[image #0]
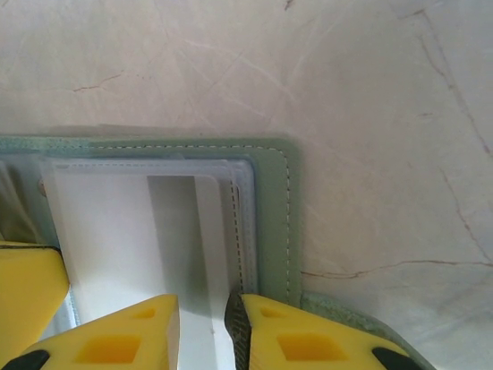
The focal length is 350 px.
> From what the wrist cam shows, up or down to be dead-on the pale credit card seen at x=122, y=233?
up
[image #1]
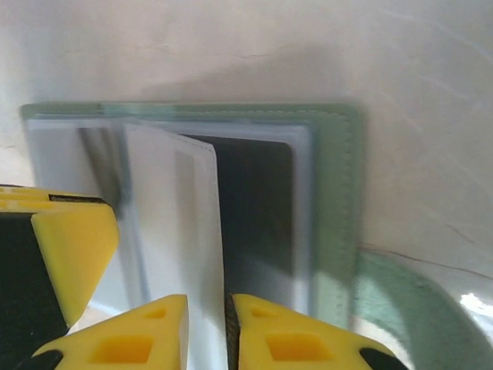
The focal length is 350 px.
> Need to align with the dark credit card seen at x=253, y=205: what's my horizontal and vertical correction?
14 mm right; 17 mm up
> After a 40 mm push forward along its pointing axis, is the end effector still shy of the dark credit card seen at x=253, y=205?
nope
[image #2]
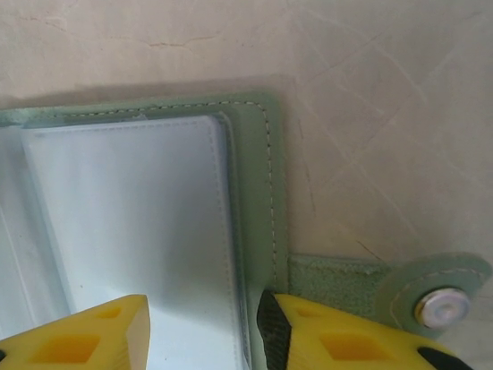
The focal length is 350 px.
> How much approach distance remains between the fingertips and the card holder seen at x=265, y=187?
about 6 mm
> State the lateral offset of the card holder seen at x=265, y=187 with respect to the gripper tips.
13 mm right
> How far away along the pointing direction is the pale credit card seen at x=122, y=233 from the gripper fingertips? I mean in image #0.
about 19 mm
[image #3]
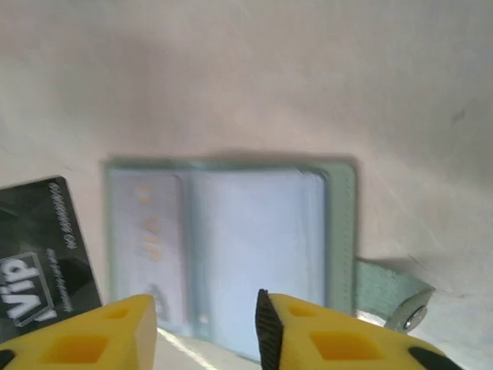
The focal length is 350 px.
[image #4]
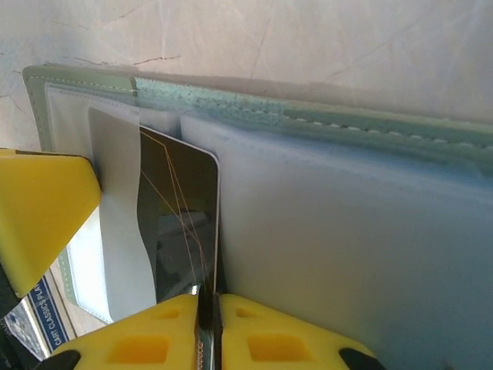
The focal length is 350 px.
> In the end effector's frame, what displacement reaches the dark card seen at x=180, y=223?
7 mm left; 21 mm up; 10 mm forward
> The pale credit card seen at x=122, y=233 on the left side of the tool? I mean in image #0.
yep
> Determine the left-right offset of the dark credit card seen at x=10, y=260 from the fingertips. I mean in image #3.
76 mm left
